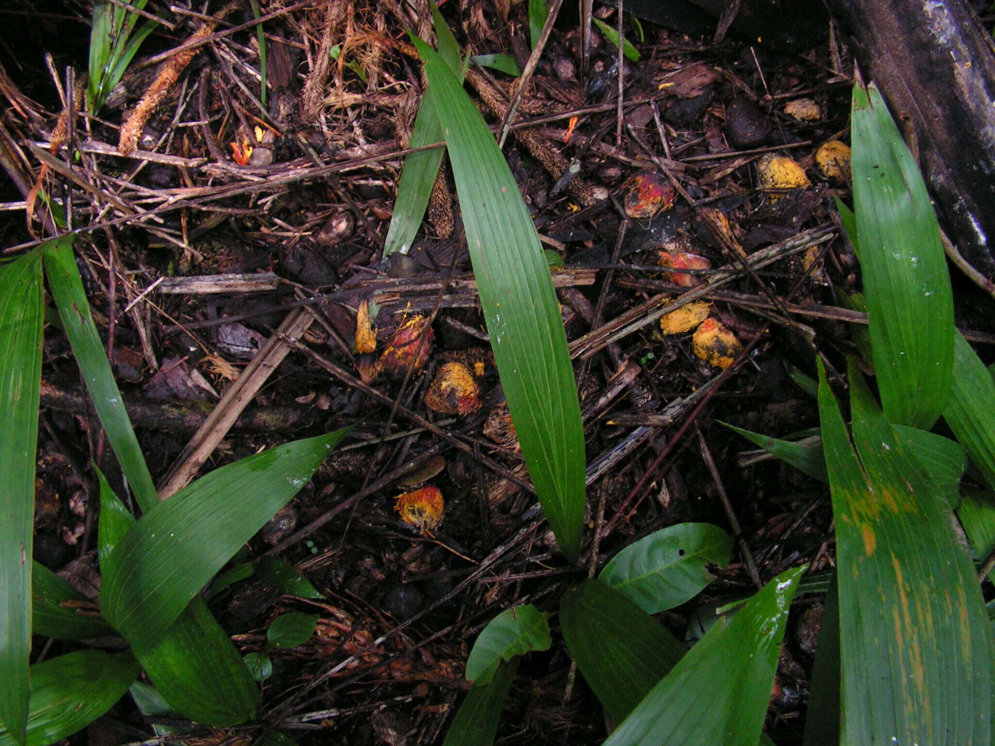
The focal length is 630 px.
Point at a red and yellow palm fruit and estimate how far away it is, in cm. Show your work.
Location: (408, 347)
Edges: (391, 375), (427, 319)
Apparent size = √((427 - 391)² + (375 - 319)²) = 67 px
Real size ≈ 4.2 cm
Distance = focal length · real size / apparent size = 630 · 4.2 / 67 = 39.5 cm
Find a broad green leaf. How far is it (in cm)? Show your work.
Location: (517, 308)
Edges: (422, 42), (577, 555)
Apparent size = √((577 - 422)² + (555 - 42)²) = 536 px
Real size ≈ 28.2 cm
Distance = focal length · real size / apparent size = 630 · 28.2 / 536 = 33.1 cm
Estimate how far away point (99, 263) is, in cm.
42.1
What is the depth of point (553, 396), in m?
0.334
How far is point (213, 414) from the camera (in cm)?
39.7
